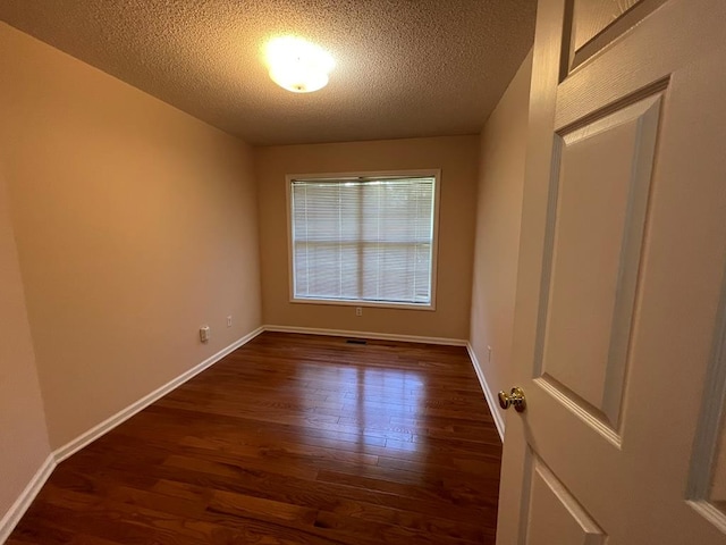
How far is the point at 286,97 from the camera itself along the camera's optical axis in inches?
90.2

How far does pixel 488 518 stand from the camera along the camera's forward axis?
1427 mm

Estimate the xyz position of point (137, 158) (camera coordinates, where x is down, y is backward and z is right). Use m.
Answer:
(-0.82, -2.17, -1.62)

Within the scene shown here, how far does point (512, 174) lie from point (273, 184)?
2.74 m

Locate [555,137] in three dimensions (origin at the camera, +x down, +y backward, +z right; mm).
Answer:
(-310, -700, 444)

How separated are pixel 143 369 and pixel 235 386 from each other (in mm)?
696

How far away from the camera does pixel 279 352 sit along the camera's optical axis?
11.0 ft

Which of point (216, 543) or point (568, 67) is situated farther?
point (216, 543)

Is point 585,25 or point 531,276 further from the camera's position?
point 531,276

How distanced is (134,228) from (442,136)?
116 inches

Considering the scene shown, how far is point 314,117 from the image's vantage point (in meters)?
2.70

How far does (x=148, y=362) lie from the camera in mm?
2338

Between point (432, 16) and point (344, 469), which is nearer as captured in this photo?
point (432, 16)

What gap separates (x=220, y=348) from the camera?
10.4ft

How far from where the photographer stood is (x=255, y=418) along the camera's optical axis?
218 cm

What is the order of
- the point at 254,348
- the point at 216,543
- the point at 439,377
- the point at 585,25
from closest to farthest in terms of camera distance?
the point at 585,25
the point at 216,543
the point at 439,377
the point at 254,348

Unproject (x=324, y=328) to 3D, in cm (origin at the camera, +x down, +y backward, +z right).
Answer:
(72, -389, -49)

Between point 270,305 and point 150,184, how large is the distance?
2075mm

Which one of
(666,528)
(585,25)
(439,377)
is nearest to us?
(666,528)

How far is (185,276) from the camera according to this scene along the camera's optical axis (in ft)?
8.75

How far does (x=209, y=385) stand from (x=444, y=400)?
2003 millimetres

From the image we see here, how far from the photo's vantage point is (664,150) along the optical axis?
45 cm

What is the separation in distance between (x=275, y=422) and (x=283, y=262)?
215 cm
